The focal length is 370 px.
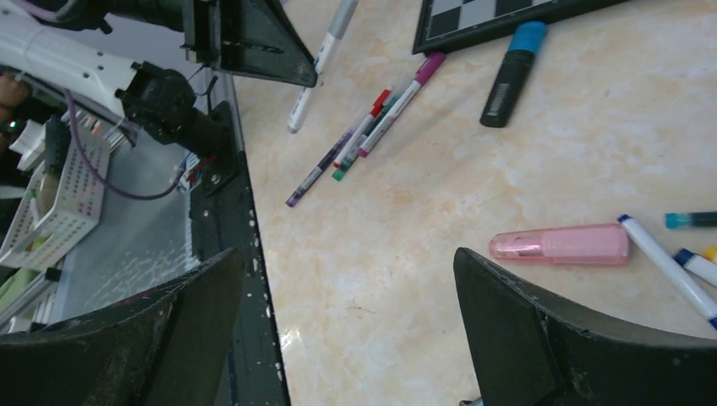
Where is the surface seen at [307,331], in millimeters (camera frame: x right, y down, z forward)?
(-49, 120, 348)

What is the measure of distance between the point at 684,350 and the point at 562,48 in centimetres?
34.8

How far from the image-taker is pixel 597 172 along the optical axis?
0.264m

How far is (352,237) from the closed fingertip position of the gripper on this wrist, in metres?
0.218

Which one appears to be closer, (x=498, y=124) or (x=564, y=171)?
(x=564, y=171)

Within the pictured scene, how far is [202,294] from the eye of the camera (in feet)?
0.348

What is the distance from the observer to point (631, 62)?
0.284 m

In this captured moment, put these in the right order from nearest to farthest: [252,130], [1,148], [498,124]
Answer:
[498,124] < [252,130] < [1,148]

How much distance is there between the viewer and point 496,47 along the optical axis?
14.33 inches

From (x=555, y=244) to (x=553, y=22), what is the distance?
0.222 meters

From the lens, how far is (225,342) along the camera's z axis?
0.413ft

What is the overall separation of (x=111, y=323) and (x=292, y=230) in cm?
34.7

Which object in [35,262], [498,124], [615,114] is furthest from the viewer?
[35,262]

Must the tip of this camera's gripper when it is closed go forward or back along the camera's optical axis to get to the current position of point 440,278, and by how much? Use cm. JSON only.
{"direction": "forward", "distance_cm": 14.8}

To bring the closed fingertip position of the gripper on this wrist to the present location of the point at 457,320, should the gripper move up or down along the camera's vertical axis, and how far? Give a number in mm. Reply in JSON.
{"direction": "down", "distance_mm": 67}

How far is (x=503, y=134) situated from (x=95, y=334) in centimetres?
32.0

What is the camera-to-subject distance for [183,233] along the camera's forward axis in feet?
1.766

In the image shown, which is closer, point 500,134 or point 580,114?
point 580,114

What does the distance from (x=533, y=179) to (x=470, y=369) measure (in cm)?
15.2

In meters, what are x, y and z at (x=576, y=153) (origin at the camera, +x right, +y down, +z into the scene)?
(0.166, -0.040, 0.278)

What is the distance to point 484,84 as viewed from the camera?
354 millimetres

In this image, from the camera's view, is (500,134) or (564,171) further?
(500,134)

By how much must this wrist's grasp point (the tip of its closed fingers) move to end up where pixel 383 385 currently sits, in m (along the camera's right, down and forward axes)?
(0.023, 0.121, 0.137)

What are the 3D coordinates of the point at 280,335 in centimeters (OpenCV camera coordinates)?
(-7.9, 13.0, 36.5)

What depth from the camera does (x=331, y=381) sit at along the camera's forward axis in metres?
0.313

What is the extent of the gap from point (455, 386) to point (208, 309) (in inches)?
8.26

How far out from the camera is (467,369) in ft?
0.845
